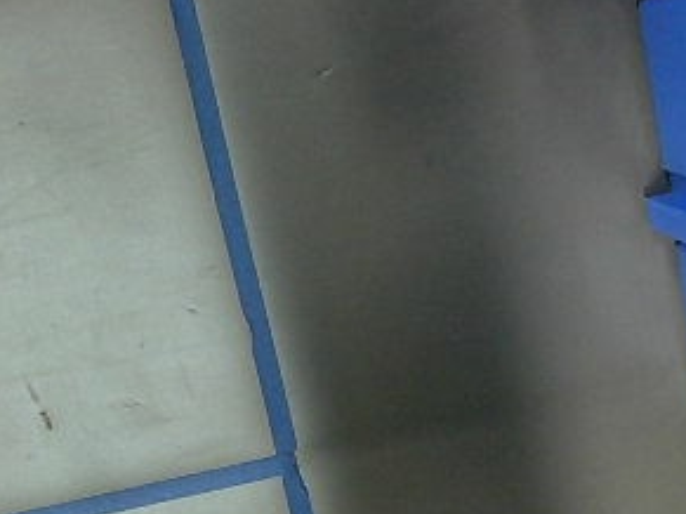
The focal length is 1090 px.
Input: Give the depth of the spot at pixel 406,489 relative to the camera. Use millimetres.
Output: 493
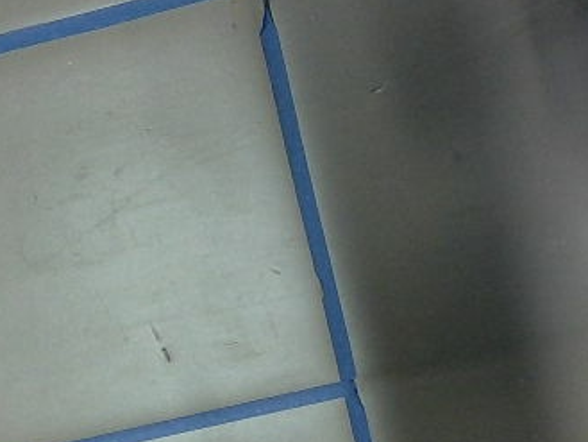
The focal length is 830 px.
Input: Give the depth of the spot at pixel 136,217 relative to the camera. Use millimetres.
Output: 470
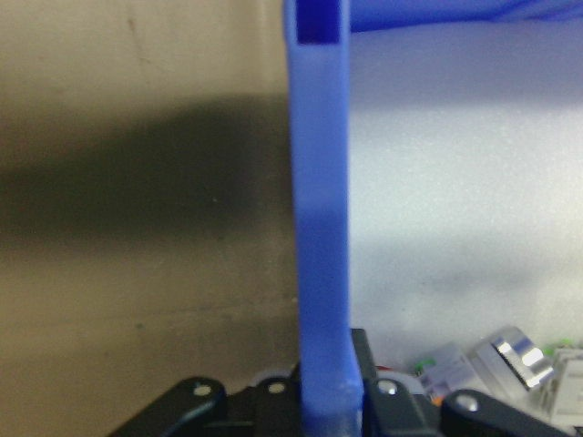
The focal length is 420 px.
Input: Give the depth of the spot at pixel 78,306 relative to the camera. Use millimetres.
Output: 271
